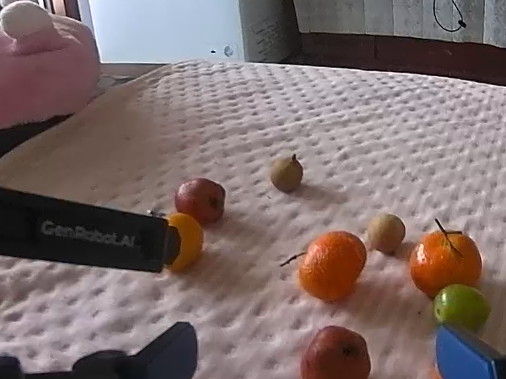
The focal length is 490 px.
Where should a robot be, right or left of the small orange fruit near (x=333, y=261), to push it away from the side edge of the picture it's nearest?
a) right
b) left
a)
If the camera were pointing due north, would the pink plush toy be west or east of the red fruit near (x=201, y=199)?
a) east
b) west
b)
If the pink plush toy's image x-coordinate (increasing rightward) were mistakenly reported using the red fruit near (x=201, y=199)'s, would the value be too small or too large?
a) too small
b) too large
b)
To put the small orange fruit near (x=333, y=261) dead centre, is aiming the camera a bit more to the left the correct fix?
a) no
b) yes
a)
